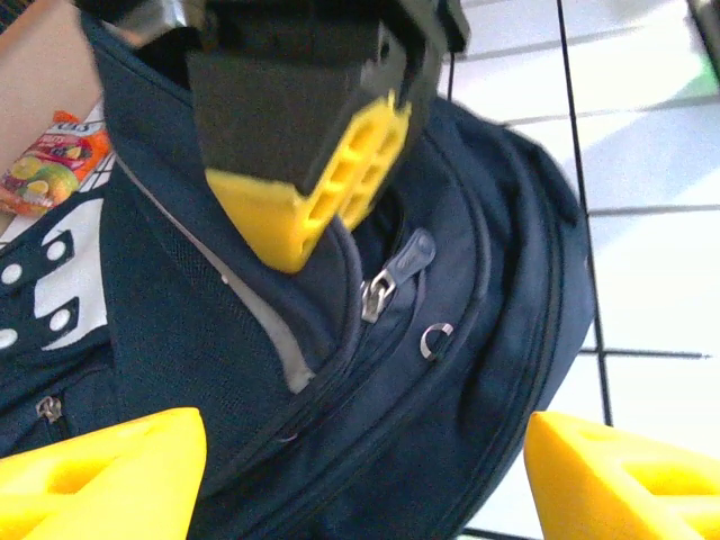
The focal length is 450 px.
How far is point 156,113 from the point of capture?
0.162 metres

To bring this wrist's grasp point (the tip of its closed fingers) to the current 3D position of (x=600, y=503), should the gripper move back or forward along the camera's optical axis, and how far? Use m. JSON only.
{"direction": "back", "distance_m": 0.026}

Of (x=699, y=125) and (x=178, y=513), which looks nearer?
(x=178, y=513)

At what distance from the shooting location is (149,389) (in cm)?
20.9

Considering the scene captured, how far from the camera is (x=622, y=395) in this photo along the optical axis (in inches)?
9.25

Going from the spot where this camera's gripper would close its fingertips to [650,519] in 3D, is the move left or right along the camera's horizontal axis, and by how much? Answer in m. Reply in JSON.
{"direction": "right", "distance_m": 0.036}

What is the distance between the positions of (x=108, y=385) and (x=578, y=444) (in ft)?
0.754

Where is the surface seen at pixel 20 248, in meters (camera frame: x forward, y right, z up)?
(0.315, -0.241, 0.017)

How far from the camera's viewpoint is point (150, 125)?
16.8 cm

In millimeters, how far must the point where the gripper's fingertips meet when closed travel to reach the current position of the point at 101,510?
50

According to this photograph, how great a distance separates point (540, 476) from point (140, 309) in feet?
0.677

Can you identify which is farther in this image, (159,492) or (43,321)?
(43,321)

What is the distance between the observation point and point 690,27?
36.6 centimetres

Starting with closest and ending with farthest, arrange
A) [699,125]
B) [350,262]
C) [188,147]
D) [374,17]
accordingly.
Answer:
[374,17], [350,262], [188,147], [699,125]

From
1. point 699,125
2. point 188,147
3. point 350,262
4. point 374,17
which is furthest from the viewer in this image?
point 699,125

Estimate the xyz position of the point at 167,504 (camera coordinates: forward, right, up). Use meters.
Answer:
(0.077, -0.033, -0.041)

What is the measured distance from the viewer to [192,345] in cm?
20.6

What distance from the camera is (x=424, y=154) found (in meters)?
0.203

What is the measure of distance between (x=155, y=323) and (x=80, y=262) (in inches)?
4.18

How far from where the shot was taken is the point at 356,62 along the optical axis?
11.5 centimetres

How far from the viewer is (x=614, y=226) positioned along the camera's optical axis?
0.289m

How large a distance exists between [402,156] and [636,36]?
0.356m

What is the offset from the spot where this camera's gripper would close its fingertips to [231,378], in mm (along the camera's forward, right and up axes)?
(97, -56, -11)

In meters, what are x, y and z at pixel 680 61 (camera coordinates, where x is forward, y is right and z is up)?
(0.349, 0.255, 0.167)

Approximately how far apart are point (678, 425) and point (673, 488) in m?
0.189

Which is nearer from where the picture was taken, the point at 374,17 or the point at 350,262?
the point at 374,17
